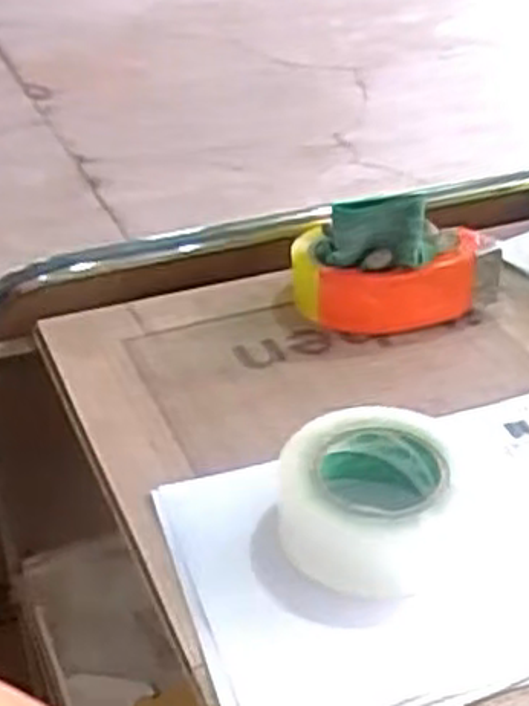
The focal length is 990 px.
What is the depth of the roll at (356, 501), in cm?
61.7
